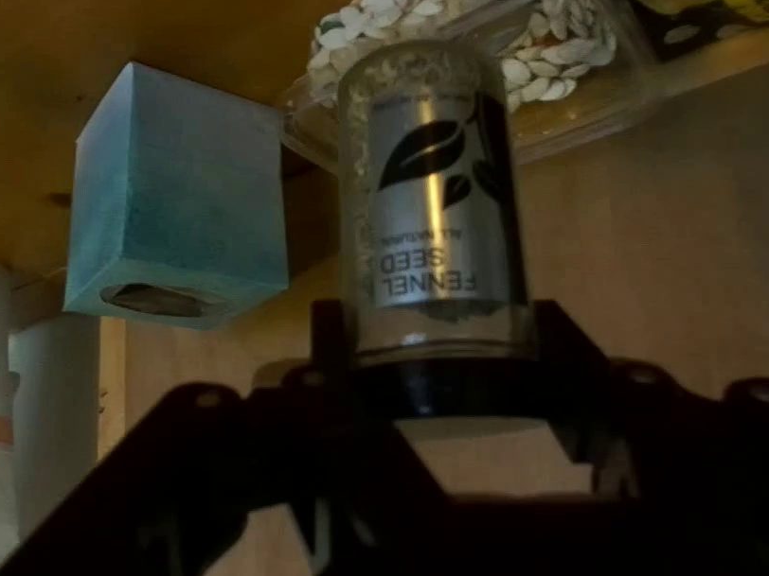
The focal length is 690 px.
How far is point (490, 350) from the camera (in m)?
0.14
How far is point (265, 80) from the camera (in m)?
0.45
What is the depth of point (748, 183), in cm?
36.3
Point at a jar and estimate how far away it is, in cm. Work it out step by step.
Location: (432, 251)
Endpoints: (341, 212), (513, 193)
Apparent size = sqrt((513 - 341)^2 + (212 - 193)^2) = 173 px
Physical size ≈ 4.0 cm
Depth = focal length * physical size / apparent size = 690 * 4.0 / 173 = 16.0 cm
